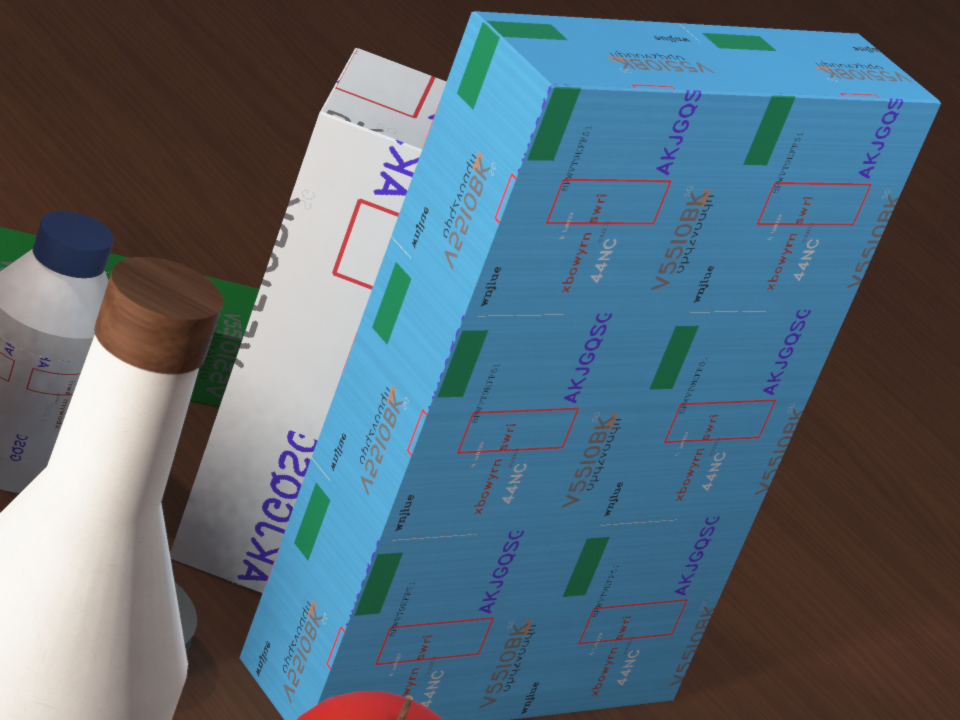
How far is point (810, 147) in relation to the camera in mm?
1093

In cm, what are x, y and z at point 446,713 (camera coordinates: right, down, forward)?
(-1.3, 13.9, 117.4)

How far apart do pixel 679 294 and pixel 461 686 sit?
185mm

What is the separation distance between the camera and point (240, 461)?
3.909 ft

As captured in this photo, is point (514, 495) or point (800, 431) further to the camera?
point (800, 431)

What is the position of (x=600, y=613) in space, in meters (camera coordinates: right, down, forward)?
(0.048, 0.101, 1.189)

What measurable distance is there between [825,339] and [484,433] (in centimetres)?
15.5

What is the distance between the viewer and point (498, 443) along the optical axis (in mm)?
1097

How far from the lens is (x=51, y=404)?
1.203 meters

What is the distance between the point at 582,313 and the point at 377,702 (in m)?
0.158

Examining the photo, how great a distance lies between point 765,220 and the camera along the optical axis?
1.103 m

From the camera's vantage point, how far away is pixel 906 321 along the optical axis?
1654 millimetres

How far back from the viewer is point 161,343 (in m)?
0.765

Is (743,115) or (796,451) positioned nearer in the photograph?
(743,115)

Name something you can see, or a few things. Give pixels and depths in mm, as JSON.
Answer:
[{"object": "bottle", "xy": [46, 337], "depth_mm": 1186}]

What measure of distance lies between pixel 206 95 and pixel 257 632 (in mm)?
512

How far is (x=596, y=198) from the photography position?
1.049 m

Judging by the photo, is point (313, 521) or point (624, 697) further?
point (624, 697)
